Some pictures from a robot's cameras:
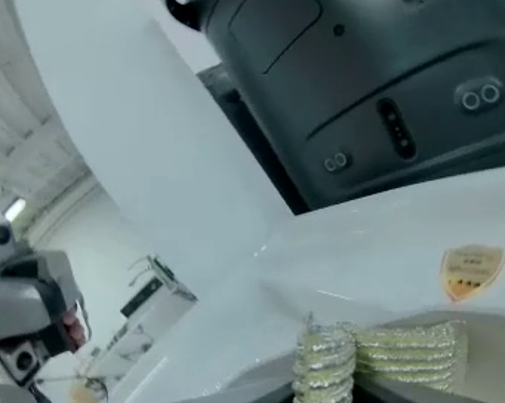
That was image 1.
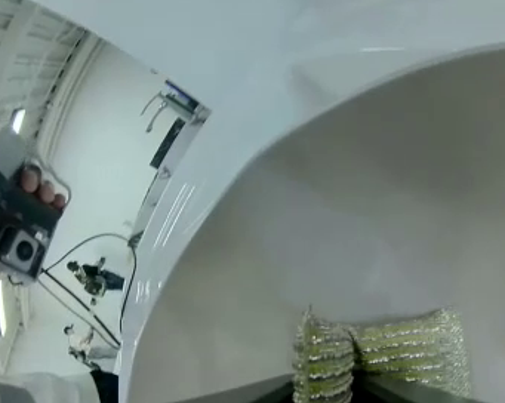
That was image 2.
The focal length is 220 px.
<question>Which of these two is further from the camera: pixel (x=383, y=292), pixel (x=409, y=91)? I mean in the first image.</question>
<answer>Pixel (x=409, y=91) sits farther back.</answer>
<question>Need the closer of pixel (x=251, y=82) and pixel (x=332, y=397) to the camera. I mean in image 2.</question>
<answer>Closer: pixel (x=332, y=397)</answer>
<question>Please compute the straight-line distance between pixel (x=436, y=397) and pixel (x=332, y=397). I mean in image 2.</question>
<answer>4.0 centimetres</answer>
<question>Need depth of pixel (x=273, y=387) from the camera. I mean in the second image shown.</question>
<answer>Estimated at 7.0 centimetres.</answer>
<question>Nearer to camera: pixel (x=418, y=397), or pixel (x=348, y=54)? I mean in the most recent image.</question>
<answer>Pixel (x=418, y=397) is the nearer one.</answer>
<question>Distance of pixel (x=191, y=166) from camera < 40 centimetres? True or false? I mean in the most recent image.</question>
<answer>true</answer>
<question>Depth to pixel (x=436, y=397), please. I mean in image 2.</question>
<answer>It's 3.9 centimetres away.</answer>
